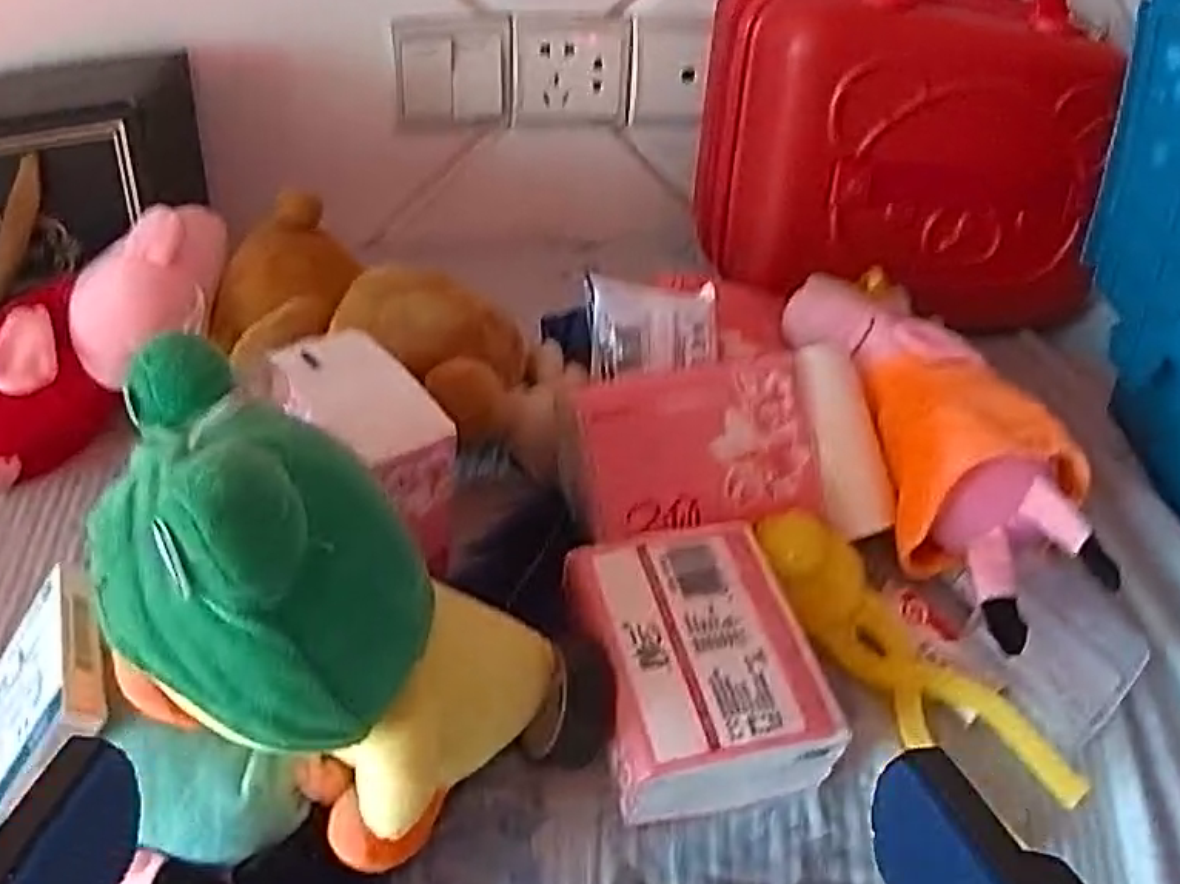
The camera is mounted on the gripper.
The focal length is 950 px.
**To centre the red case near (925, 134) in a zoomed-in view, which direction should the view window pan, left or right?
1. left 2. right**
2.

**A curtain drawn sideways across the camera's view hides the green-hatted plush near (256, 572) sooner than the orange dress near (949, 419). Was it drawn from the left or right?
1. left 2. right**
1.

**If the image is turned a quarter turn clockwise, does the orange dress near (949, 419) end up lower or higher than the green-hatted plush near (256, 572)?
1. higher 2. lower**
2.

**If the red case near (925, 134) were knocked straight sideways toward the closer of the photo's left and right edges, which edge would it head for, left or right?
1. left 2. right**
2.

